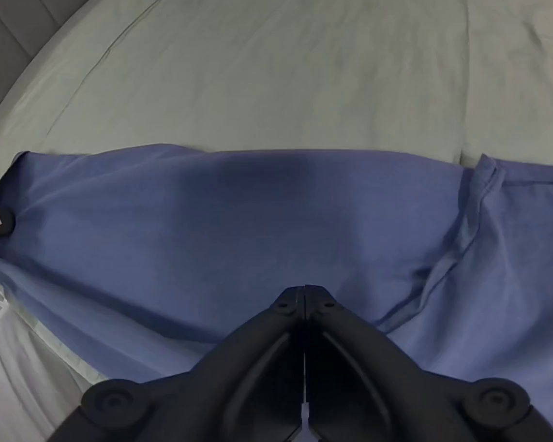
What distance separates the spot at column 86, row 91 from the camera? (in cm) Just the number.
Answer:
29.4
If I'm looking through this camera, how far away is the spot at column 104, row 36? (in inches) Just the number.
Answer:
13.9
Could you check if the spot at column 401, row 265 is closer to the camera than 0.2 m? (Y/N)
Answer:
Y.
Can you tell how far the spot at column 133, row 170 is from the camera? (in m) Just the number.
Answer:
0.207
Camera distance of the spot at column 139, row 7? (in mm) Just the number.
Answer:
364
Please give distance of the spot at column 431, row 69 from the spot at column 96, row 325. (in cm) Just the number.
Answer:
34.4
